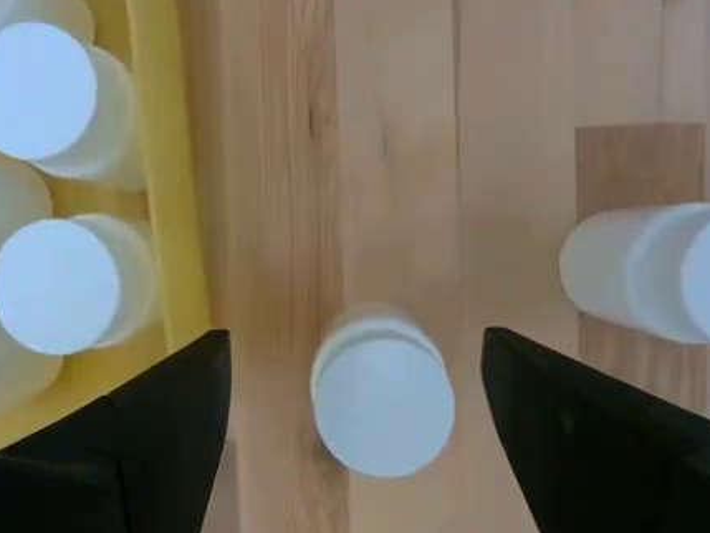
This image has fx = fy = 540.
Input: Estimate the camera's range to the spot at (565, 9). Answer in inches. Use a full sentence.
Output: The camera sees the spot at (565, 9) at a depth of 7.9 inches.
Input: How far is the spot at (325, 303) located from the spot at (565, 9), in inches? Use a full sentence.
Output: The segment joining the spot at (325, 303) and the spot at (565, 9) has a length of 5.5 inches.
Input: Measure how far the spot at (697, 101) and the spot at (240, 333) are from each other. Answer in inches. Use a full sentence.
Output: As the crow flies, the spot at (697, 101) to the spot at (240, 333) is 7.5 inches.
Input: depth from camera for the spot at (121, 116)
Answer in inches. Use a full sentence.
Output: The image puts the spot at (121, 116) at a depth of 5.5 inches.
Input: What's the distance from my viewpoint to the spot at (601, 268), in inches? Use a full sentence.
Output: Relative to the camera, the spot at (601, 268) sits at a depth of 6.8 inches.
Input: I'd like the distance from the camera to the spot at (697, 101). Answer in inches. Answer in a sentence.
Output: The camera's distance to the spot at (697, 101) comes out to 8.0 inches.
